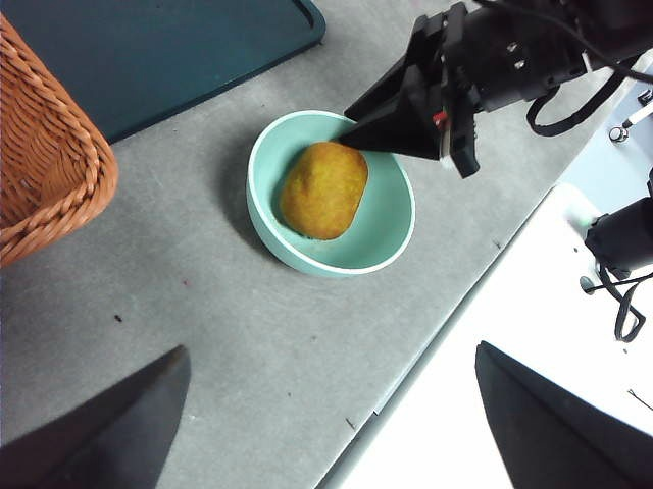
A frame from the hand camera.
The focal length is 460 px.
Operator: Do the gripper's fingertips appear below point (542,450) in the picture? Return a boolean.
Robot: false
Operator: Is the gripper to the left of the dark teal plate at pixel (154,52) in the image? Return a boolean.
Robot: false
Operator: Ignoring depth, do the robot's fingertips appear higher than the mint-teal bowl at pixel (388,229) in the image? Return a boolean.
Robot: false
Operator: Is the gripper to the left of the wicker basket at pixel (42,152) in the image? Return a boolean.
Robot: false
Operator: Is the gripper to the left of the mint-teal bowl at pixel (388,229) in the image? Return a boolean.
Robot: true
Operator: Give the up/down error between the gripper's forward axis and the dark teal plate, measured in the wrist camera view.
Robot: up 3 in
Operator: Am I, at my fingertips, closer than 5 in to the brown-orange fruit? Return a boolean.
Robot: false
